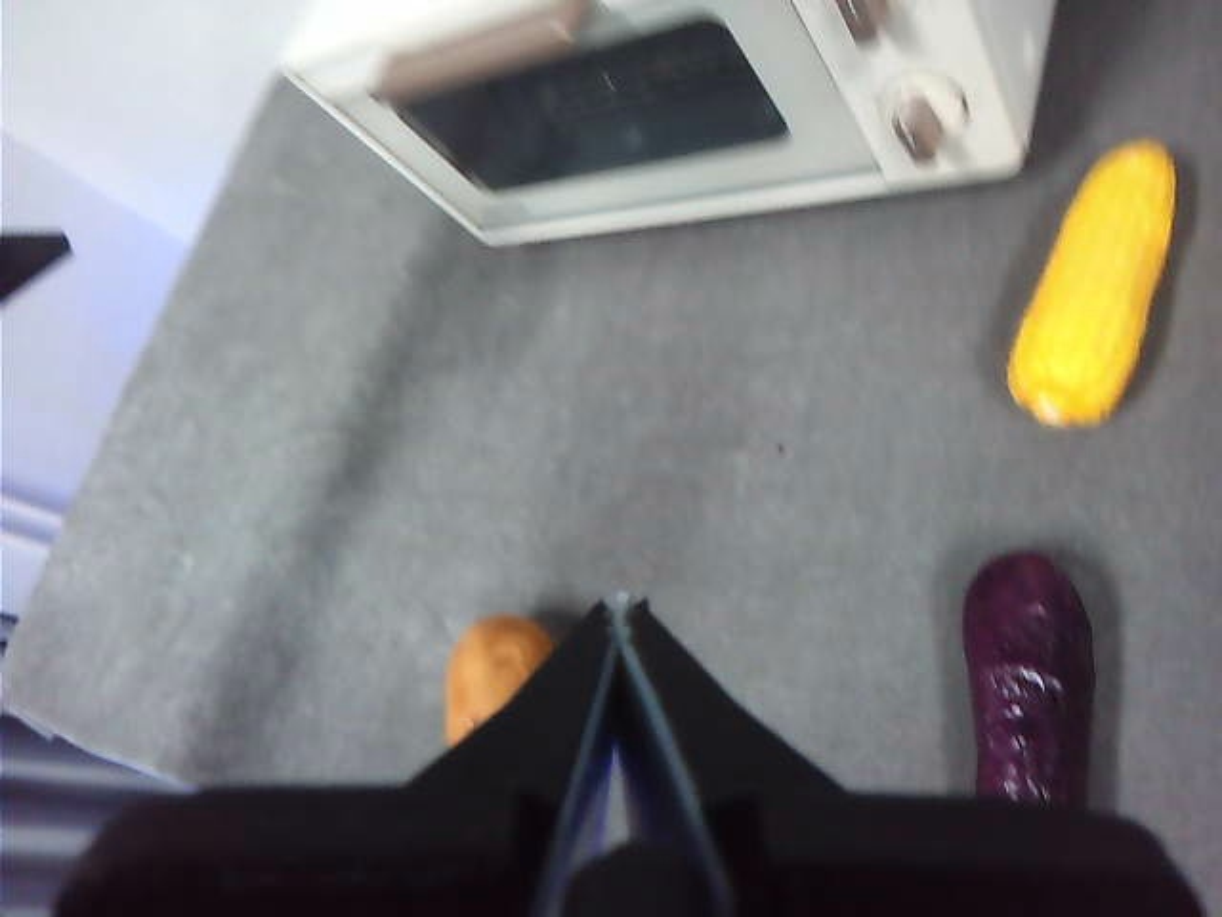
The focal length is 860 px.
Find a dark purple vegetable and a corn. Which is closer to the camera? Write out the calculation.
Dark purple vegetable: pixel (1028, 654), depth ≈ 30.4 cm
Corn: pixel (1075, 352), depth ≈ 34.0 cm
Comparison: 30.4 < 34.0
Closer to the camera: dark purple vegetable
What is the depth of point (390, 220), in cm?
75.4
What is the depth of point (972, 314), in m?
0.416
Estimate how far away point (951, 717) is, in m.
0.350
